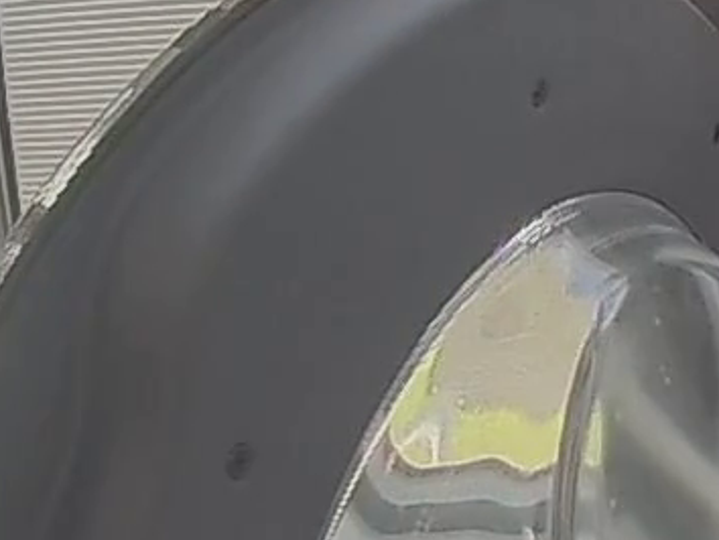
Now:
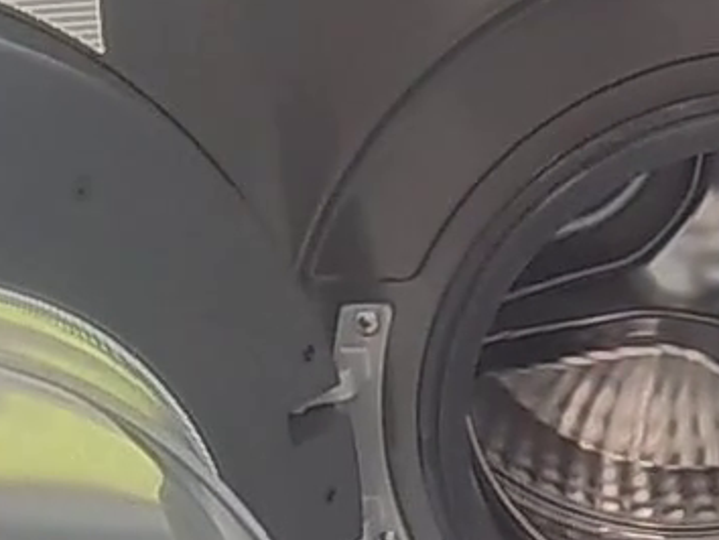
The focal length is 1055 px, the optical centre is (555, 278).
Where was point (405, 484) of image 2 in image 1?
out of view
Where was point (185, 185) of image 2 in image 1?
out of view
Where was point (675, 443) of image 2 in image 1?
out of view
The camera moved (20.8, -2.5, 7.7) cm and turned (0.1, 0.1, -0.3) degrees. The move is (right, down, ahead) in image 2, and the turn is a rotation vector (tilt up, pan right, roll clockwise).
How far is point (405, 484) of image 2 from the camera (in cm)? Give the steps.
In image 1: out of view, so can't triangulate
Estimated depth ≈ 49.7 cm
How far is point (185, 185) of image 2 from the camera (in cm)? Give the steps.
In image 1: out of view, so can't triangulate
Estimated depth ≈ 35.1 cm
